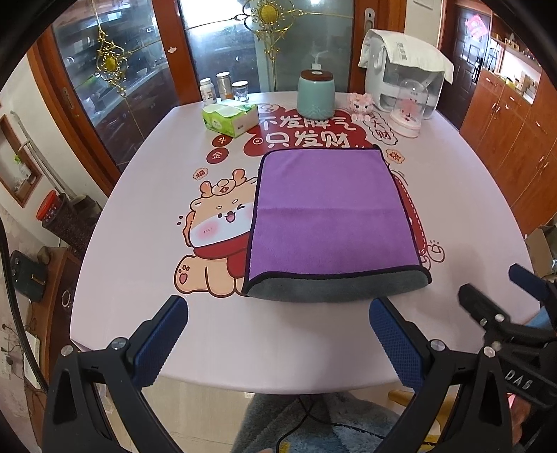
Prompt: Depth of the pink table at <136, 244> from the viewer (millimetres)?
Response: ~369 mm

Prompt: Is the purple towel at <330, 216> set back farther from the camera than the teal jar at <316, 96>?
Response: no

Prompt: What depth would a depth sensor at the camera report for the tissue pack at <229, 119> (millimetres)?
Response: ~489 mm

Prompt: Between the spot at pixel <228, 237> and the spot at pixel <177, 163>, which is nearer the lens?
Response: the spot at pixel <228, 237>

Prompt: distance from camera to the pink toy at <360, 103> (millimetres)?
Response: ~525 mm

